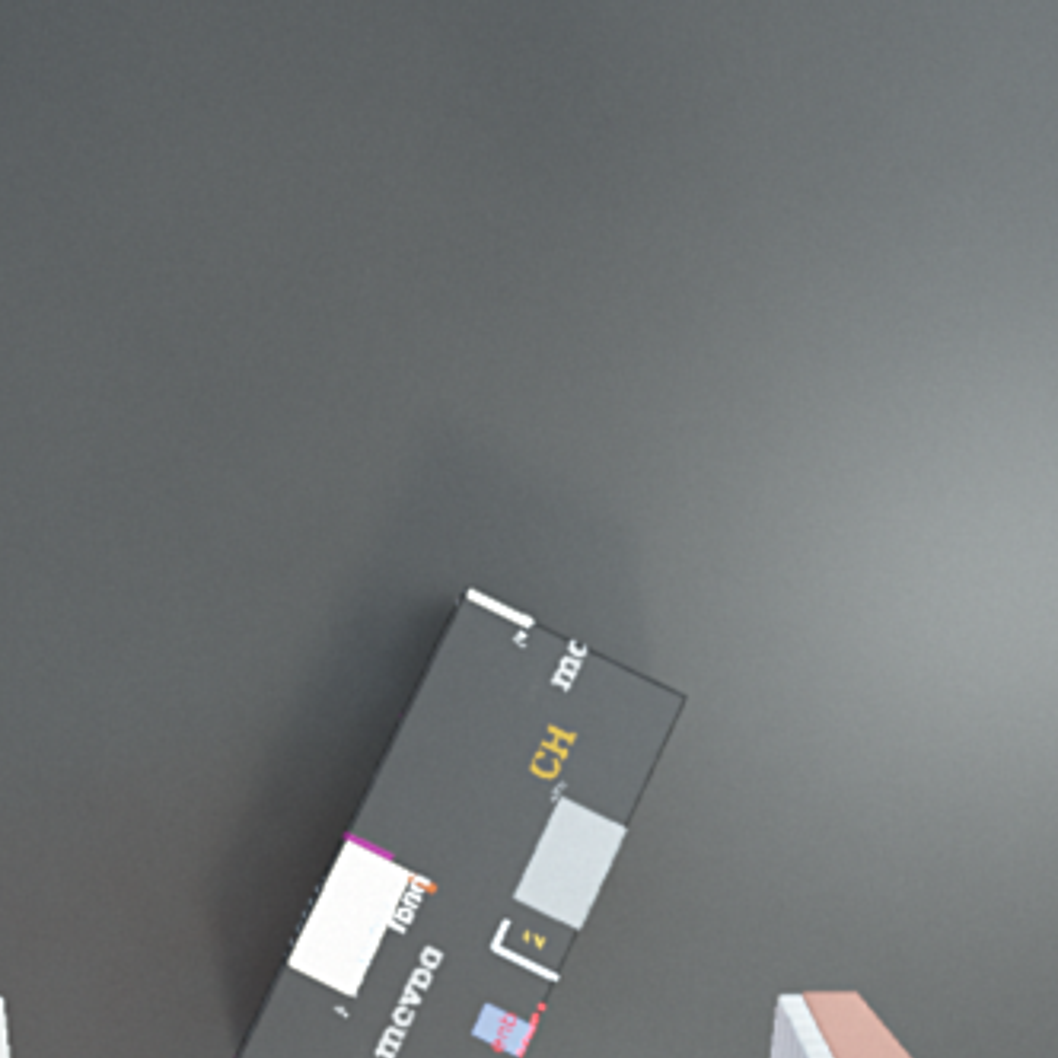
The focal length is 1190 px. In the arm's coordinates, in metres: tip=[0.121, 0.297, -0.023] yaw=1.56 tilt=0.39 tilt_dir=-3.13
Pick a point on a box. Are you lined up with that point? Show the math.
Box: pixel (454, 890)
Spot straight below the gripper: (396, 901)
Offset right in the image ≈ 0.009 m
Offset up in the image ≈ 0.002 m
Image right, in the arm's axes = (cos(yaw), sin(yaw)) = (cos(1.56), sin(1.56)) = (0.011, 1.000)
Image up, in the arm's axes = (-sin(yaw), cos(yaw)) = (-1.000, 0.011)
Move = offset right * image right + offset up * image up = 0.009 * (0.011, 1.000) + 0.002 * (-1.000, 0.011) = (-0.002, 0.009) m
New position = tip + move = (0.121, 0.297) + (-0.002, 0.009) = (0.119, 0.306) m
Distance to move = sqrt((-0.002)^2 + 0.009^2) = 0.009 m
Lined up (within 0.02 m)? 0.009 < 0.02, so yes
